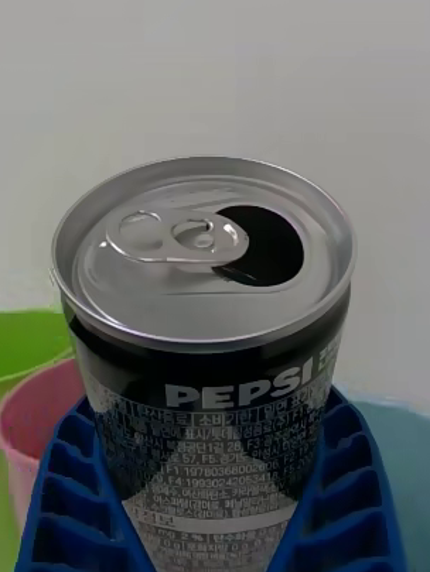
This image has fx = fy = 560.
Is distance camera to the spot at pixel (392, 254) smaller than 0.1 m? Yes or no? no
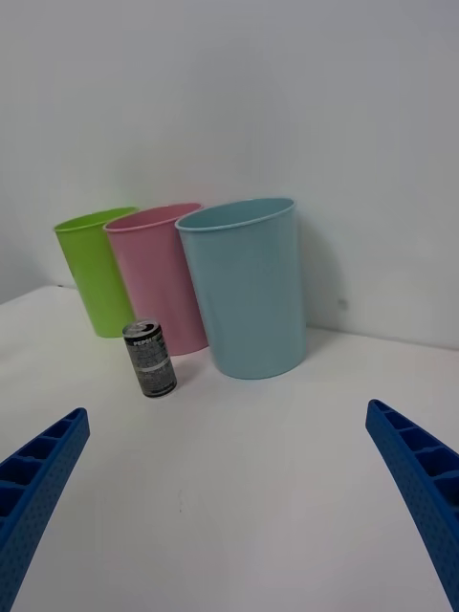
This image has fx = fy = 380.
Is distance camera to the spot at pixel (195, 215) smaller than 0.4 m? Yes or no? no
